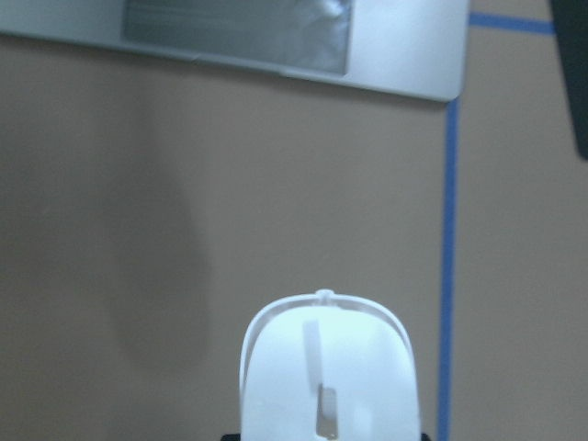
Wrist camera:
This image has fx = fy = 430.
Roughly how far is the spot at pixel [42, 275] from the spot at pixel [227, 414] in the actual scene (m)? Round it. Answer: 0.14 m.
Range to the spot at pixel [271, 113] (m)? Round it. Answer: 0.28 m.
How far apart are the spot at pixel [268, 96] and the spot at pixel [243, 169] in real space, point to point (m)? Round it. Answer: 0.05 m.
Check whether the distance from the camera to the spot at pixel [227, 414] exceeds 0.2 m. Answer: Yes.
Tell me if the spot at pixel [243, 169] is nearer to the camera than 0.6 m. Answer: Yes.
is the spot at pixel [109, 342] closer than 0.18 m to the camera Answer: No.
